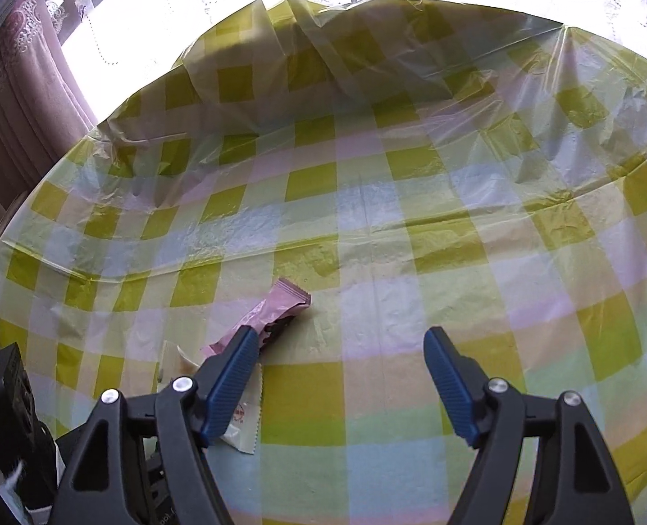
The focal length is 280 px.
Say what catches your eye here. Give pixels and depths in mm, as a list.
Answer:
- white packet (243, 423): 155 mm
- checked tablecloth (382, 248): 210 mm
- pink packet (271, 315): 177 mm

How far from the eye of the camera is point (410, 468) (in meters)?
0.117

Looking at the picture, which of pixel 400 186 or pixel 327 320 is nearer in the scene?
pixel 327 320

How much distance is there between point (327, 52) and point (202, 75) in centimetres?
18.4

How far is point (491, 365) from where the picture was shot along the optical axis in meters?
0.136

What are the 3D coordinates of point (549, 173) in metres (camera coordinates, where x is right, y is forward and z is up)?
(0.214, 0.188, 0.085)

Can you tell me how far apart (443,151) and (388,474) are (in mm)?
292

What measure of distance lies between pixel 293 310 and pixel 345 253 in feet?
0.207

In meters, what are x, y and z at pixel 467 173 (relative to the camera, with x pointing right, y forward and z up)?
(0.138, 0.231, 0.086)

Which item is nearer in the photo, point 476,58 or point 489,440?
point 489,440

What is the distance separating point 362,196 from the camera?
0.824 feet

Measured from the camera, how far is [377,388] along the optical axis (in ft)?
0.496

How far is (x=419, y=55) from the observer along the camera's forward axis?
0.272 m

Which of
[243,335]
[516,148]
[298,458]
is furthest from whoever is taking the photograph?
[516,148]

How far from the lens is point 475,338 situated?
0.150 meters

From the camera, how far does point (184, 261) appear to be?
0.889 ft

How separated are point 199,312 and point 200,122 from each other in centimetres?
29.5

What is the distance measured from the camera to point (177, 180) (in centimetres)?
36.0
